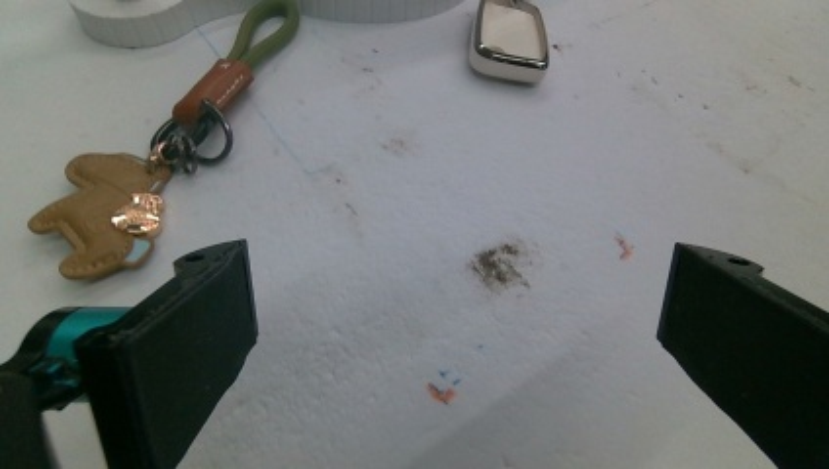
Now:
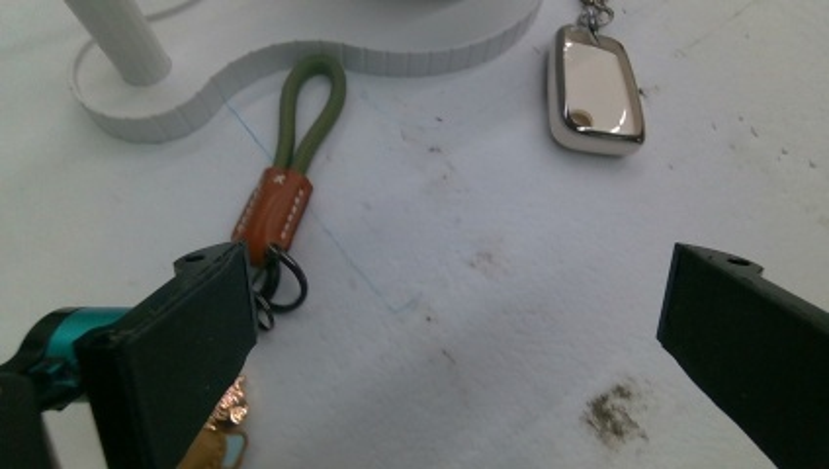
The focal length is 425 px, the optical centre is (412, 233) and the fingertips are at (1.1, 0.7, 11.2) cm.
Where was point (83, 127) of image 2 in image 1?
[72, 33]
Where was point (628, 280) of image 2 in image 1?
[527, 171]
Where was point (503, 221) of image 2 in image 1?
[418, 121]
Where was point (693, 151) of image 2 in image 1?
[598, 88]
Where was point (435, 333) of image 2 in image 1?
[342, 191]
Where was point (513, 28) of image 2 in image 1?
out of view
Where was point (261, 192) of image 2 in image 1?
[208, 74]
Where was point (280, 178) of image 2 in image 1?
[226, 65]
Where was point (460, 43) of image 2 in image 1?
out of view
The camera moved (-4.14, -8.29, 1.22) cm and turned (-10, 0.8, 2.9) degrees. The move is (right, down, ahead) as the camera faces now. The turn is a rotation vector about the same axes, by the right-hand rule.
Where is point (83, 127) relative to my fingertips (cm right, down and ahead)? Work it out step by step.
Same point in image 1: (72, 33)
Lens distortion: small
Without the rotation = (72, 33) rotated by (10, -0.8, -2.9) degrees = (13, -49)
Parallax in y = -49 - 127 = -176 px
Pixels from centre = -49 - 233 = -282 px
Depth = (focal length * move down - pixels from centre * move ahead) / parallax = (425 * (-8.29) - (-282) * 1.22) / (-176) = (-3523.25 - (-344.04)) / (-176) = -3179.21 / (-176) = 18.1 cm
Right of the camera ≈ -14.2 cm
Down from the camera ≈ -4.6 cm
Offset = (right, down, depth) - fingertips = (-14.2, -4.6, 18.1) - (1.1, 0.7, 11.2) = (-15.3, -5.3, 6.9) cm
Would the fingertips close on that exact spot? no
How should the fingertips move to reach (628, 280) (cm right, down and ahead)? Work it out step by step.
Same point in image 1: (527, 171)
Lens distortion: small
Without the rotation = (527, 171) rotated by (10, -0.8, -2.9) degrees = (520, 87)
Parallax in y = 87 - 280 = -193 px
Pixels from centre = 87 - 233 = -146 px
Depth = (focal length * move down - pixels from centre * move ahead) / parallax = (425 * (-8.29) - (-146) * 1.22) / (-193) = (-3523.25 - (-178.12)) / (-193) = -3345.13 / (-193) = 17.3 cm
Right of the camera = (x - centre x) * depth / focal length = (628 - 412) * 17.3 / 425 = 8.8 cm
Down from the camera = (y - centre y) * depth / focal length = (280 - 233) * 17.3 / 425 = 1.9 cm
Offset = (right, down, depth) - fingertips = (8.8, 1.9, 17.3) - (1.1, 0.7, 11.2) = (7.7, 1.2, 6.1) cm
Would the fingertips close on that exact spot? no
